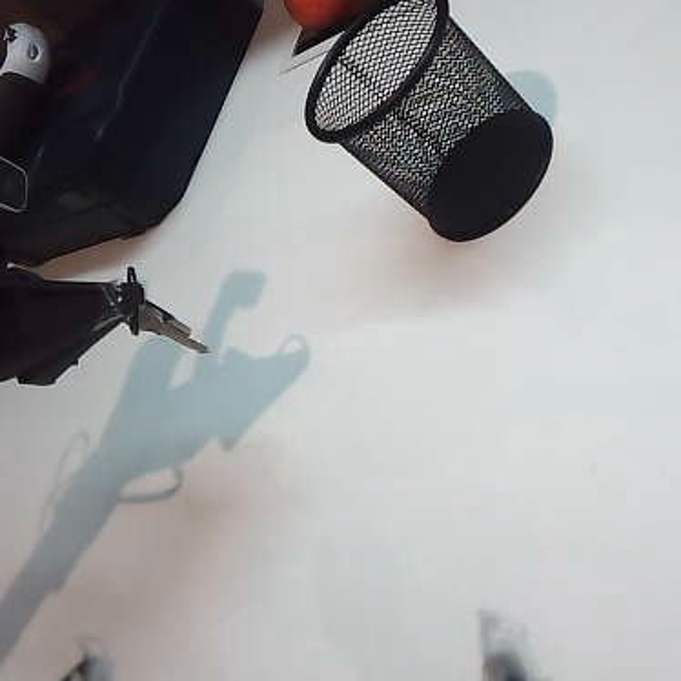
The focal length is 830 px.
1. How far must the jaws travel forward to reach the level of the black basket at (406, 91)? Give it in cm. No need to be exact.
~32 centimeters
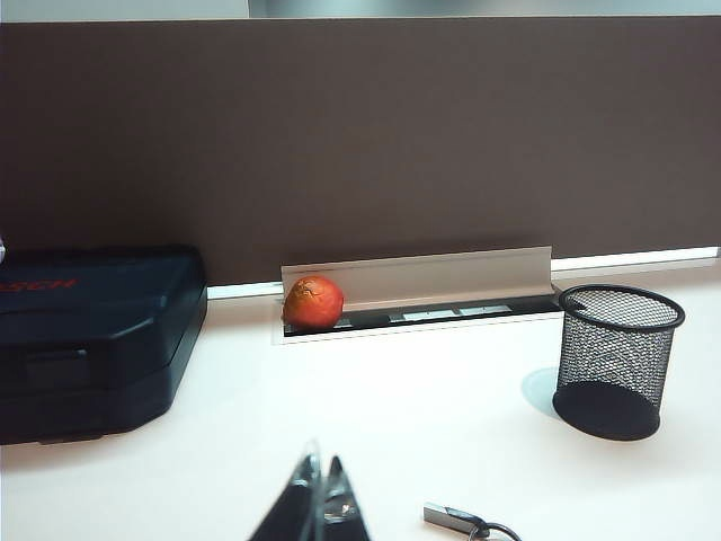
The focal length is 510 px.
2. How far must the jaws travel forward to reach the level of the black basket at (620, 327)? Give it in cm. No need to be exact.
~24 centimeters
